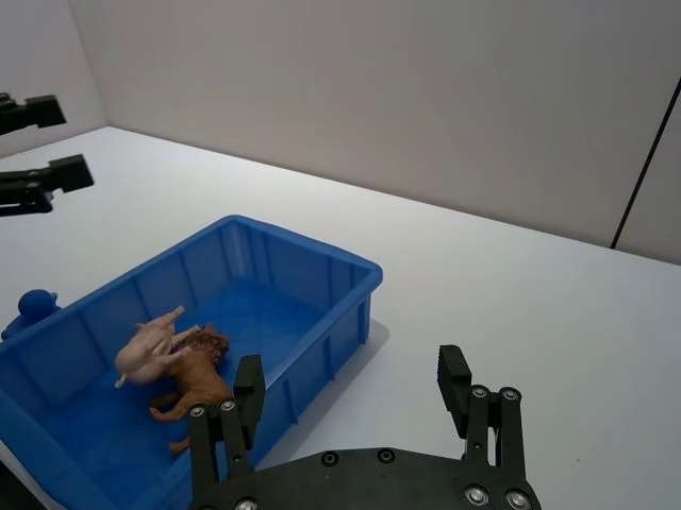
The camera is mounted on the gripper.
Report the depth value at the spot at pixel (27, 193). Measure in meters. The depth is 0.228 m.
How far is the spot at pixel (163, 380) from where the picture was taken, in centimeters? Close to 33.7 cm.
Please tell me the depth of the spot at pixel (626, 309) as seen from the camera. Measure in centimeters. Maybe 39.6 cm.
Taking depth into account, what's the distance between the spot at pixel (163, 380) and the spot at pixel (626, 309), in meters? Around 0.423 m, point to point.
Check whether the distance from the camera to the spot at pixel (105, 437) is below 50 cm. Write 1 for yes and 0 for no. 1
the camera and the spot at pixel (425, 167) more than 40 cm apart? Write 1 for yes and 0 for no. 1
